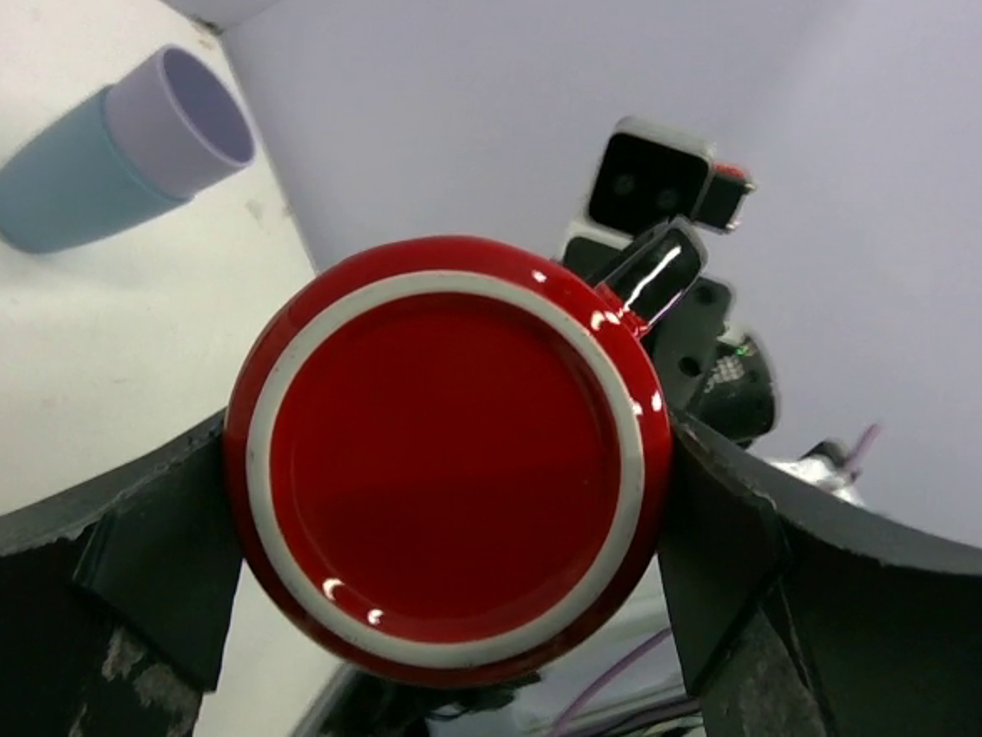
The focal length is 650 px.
Q1. how far away is the tall lavender tumbler from the gripper's fingertips in x, y and z? use millimetres and camera axes x right, y up, z backward, measuring from the fingertips.
A1. (-171, 139, -209)

Q2. Using the camera's axis convention (x right, y up, z backward), give the vector in millimetres that goes from the gripper's fingertips to the red mug.
A2. (1, 7, 32)

